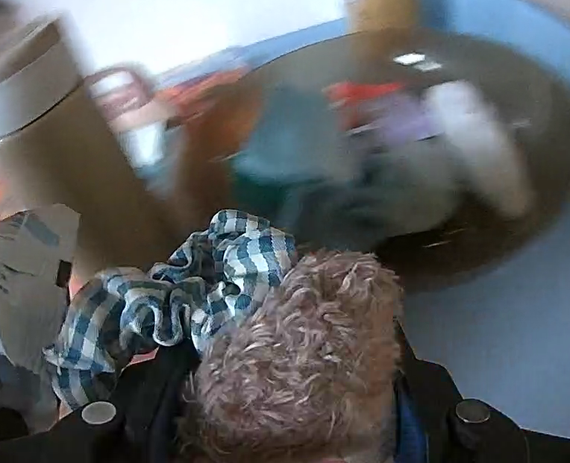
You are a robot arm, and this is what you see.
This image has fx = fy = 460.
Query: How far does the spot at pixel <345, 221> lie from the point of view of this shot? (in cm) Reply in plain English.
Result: Looks like 26.3 centimeters.
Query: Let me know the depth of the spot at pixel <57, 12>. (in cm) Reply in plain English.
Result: Close to 51.5 centimeters.
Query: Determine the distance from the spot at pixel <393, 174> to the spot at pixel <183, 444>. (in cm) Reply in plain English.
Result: approx 21.7 centimeters
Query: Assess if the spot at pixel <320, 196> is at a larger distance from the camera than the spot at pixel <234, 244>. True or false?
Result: True.
